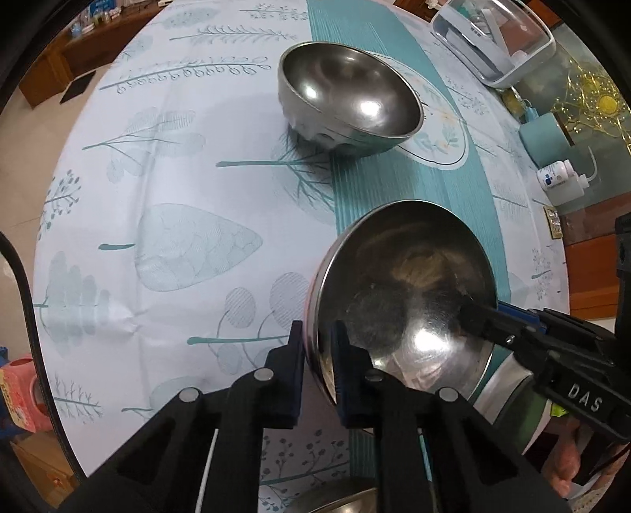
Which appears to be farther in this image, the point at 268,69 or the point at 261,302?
the point at 268,69

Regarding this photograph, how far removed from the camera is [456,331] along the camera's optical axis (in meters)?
0.14

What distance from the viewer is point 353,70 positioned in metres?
0.15

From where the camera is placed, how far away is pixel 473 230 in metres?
0.22

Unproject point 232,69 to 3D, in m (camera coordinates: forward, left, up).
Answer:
(0.168, 0.080, 0.194)

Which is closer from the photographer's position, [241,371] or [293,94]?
[293,94]

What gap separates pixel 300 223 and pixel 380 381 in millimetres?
118

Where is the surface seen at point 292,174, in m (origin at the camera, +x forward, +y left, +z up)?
(0.167, 0.016, 0.068)

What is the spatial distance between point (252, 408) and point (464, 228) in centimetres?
14.1

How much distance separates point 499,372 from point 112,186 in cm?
38.5

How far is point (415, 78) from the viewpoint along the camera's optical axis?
0.25 metres

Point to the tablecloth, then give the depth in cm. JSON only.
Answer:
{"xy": [177, 205], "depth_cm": 14.0}

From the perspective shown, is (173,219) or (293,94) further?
(173,219)

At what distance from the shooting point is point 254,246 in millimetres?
152

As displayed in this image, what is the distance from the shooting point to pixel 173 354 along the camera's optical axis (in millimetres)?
126

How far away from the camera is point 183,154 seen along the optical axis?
0.14m

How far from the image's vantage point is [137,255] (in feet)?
0.42

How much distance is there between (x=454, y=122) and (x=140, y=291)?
0.40m
